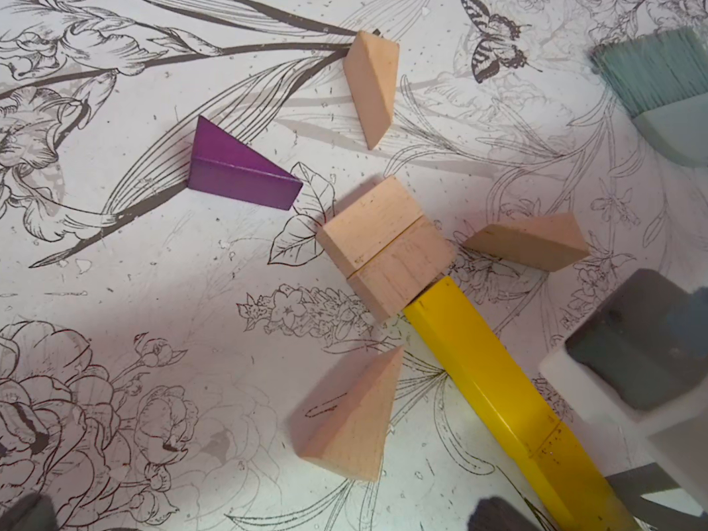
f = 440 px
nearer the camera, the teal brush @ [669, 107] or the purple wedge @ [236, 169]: the purple wedge
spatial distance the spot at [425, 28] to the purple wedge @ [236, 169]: 21.7 cm
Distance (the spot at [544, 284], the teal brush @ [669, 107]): 21.1 cm
